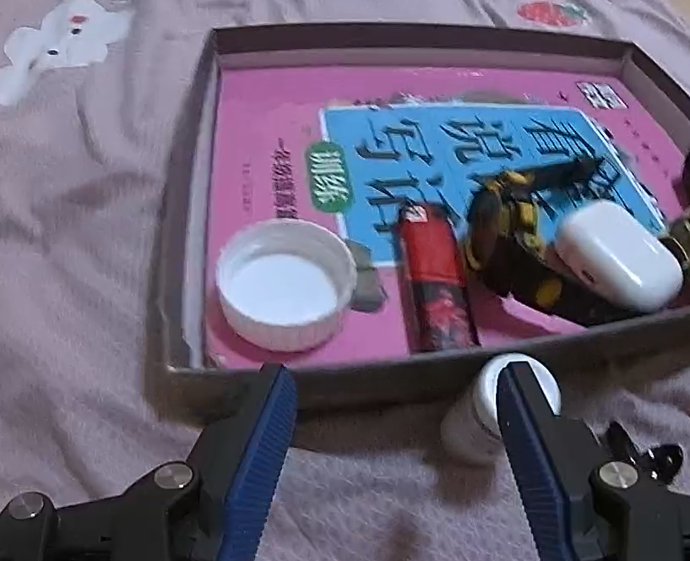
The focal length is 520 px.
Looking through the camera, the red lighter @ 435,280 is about 0.194 m away.
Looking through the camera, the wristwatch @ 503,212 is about 0.178 m away.
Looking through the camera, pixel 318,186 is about 0.238 m away.
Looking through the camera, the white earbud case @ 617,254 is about 0.192 m away.
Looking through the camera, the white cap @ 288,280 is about 0.189 m away.
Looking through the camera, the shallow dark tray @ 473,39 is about 0.305 m away.
